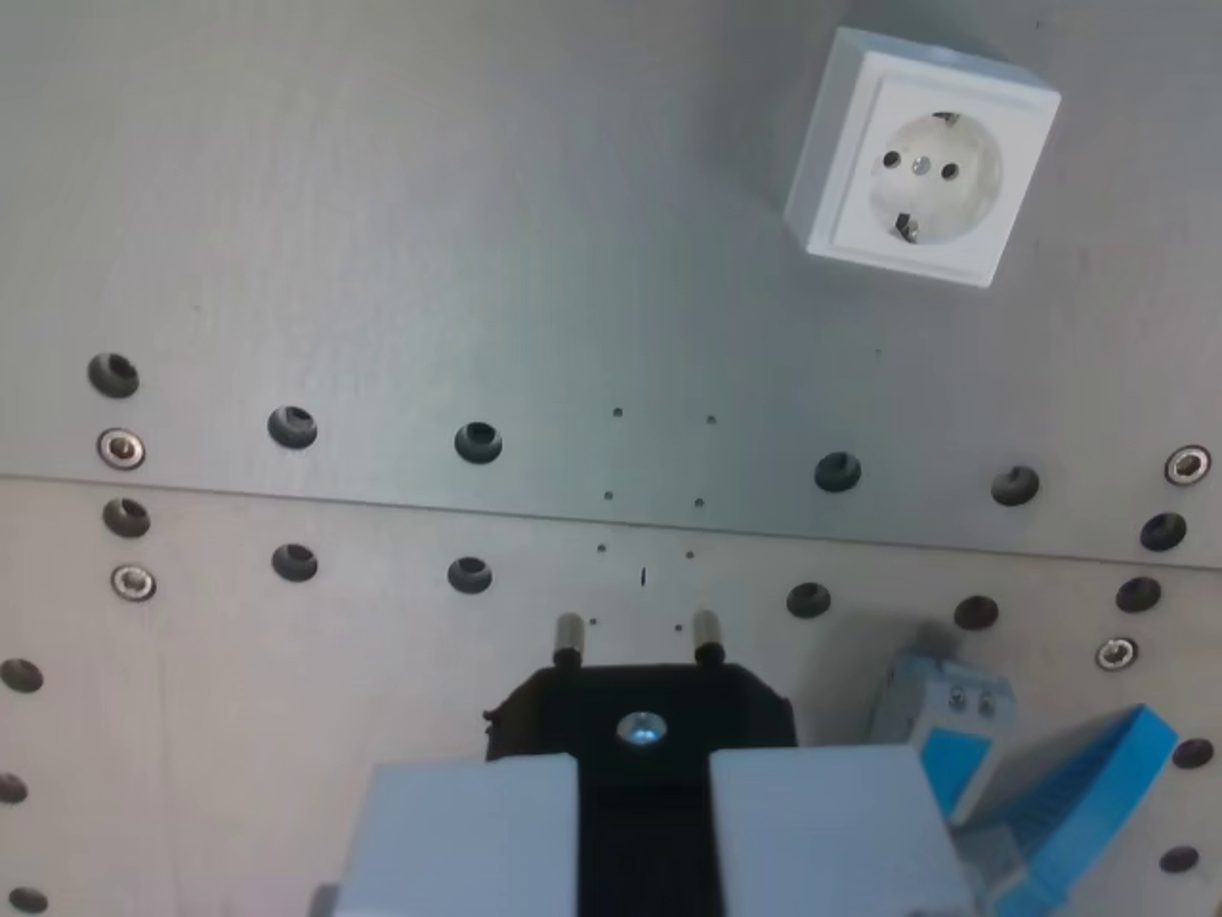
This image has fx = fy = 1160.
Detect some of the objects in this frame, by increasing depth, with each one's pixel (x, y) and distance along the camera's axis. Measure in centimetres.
1. white power socket: [919, 159]; 36.0 cm
2. blue plastic part: [949, 759]; 46.7 cm
3. blue plastic part: [1060, 826]; 50.4 cm

